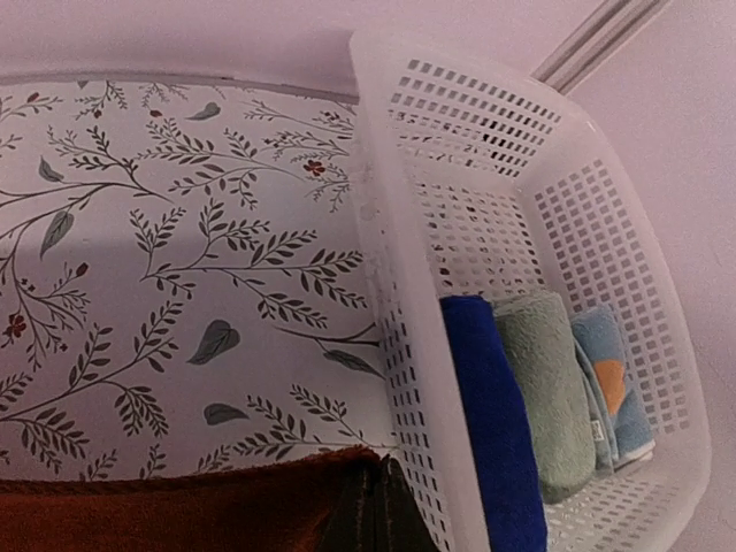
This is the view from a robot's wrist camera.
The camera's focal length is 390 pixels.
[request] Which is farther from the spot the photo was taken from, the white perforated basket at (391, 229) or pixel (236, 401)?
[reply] Pixel (236, 401) is farther.
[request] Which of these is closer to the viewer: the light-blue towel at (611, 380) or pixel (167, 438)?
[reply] Pixel (167, 438) is closest.
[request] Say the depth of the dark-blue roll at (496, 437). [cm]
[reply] About 16.1cm.
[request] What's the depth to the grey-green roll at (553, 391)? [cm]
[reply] Looks like 21.5cm.
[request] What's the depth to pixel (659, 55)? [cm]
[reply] It's 25.4cm away.
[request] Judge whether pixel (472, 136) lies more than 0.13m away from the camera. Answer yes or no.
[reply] Yes.
